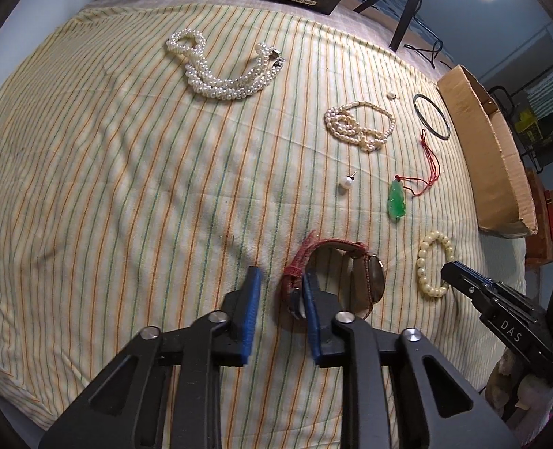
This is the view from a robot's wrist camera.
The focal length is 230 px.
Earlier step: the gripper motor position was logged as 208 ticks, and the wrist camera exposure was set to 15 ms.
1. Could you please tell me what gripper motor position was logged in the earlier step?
The gripper motor position was logged as 208 ticks.
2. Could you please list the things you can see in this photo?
There are pearl strands, a watch with a red strap, a green pendant on a red cord, a dark ring-shaped band, a cardboard box, a striped cloth and black robot grippers.
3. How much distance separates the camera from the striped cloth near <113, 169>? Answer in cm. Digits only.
11.0
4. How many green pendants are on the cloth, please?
One green pendant
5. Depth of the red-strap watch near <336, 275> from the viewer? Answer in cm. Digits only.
13.6
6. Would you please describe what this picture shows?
A black gripper is positioned around a red-strapped watch on a striped cloth, with pearl jewellery and a green pendant lying nearby and a second robot arm at the right.
